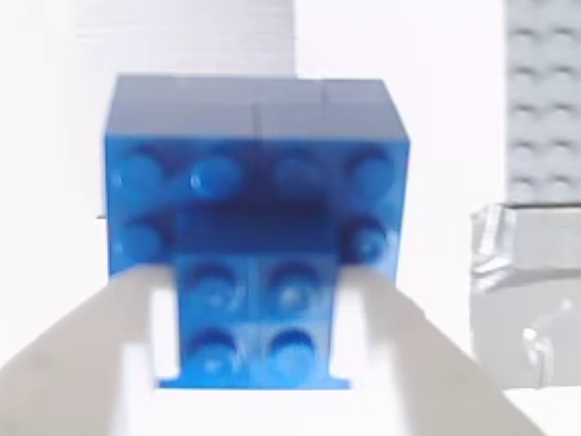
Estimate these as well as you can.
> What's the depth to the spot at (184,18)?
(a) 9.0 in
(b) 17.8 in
a
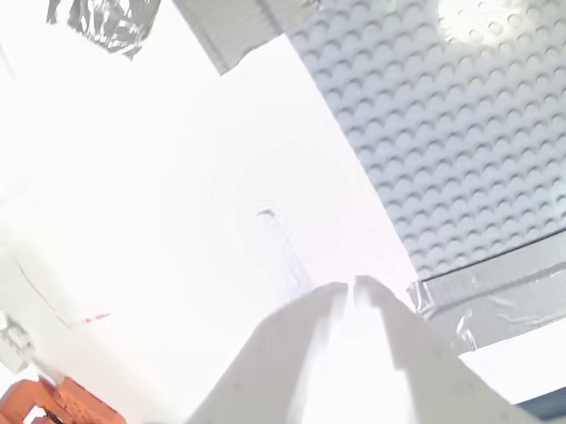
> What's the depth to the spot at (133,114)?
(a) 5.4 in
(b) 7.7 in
b
